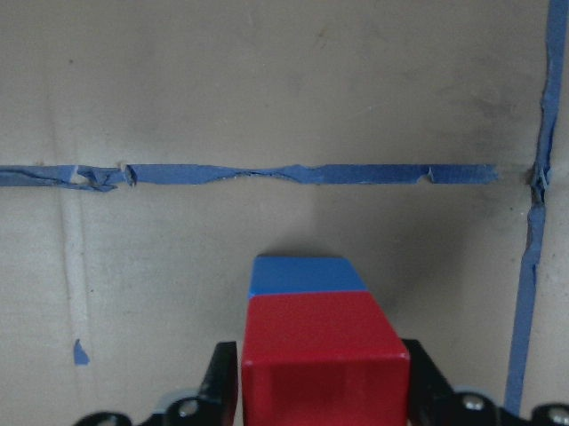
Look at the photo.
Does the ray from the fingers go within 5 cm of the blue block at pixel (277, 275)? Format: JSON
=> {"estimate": true}
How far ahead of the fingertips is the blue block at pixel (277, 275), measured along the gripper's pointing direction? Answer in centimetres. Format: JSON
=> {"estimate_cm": 2.9}
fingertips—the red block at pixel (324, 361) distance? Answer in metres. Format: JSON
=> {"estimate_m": 0.037}
